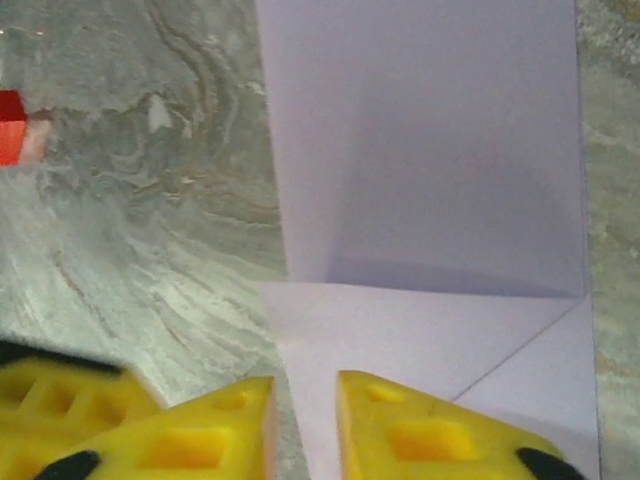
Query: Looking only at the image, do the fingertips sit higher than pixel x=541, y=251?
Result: no
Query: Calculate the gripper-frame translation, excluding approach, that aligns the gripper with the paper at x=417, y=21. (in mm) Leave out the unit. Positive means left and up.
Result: -29, 61
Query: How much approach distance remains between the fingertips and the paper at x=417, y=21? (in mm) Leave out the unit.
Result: 68
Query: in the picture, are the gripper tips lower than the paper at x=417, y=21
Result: yes
